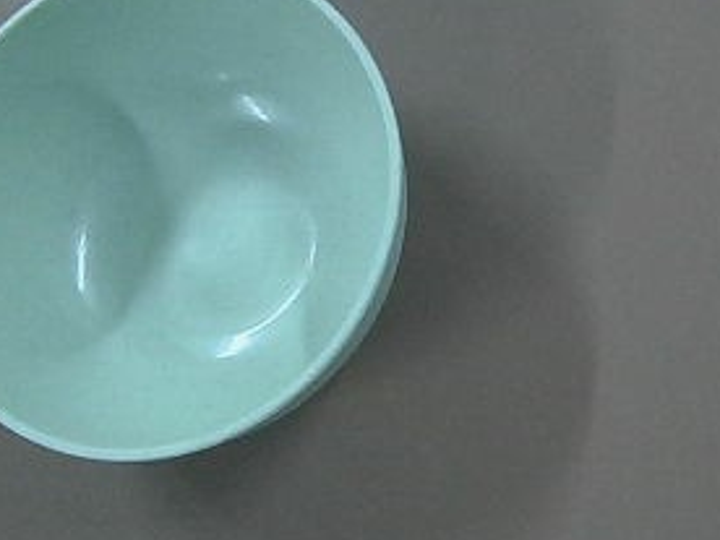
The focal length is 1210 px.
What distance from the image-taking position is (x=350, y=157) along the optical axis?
1.110 ft

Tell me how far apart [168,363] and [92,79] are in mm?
84

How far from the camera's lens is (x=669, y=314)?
0.327m

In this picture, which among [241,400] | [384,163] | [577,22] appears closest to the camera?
[384,163]

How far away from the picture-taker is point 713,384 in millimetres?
320

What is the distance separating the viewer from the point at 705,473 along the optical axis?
31.5 centimetres

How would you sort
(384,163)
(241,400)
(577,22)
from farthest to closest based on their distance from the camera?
(577,22), (241,400), (384,163)

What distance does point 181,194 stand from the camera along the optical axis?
371mm

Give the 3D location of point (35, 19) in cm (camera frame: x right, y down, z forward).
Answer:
(-8.8, -6.8, 34.3)

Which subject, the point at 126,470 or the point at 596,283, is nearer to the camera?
the point at 596,283

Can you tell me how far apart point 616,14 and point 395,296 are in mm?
105

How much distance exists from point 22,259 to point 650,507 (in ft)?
0.619

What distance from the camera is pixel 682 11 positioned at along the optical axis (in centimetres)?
34.6

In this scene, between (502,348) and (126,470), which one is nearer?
(502,348)

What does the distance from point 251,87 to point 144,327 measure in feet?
0.253

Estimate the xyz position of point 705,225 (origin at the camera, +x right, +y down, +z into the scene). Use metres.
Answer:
(0.096, -0.012, 0.330)

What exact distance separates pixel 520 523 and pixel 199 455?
9.7 cm

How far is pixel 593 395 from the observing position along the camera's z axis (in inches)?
12.95

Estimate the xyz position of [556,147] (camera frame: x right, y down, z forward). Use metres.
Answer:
(0.057, -0.036, 0.348)

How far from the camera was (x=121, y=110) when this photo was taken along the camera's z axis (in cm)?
36.6

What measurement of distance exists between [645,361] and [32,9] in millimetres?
192

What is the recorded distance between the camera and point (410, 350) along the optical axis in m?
0.348

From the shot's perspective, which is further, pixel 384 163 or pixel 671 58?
pixel 671 58
